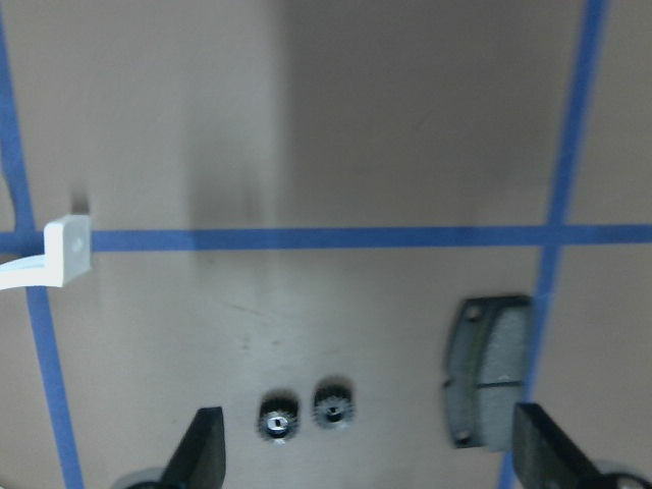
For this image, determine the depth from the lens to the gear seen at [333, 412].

It's about 242mm away.

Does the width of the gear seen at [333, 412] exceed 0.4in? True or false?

True.

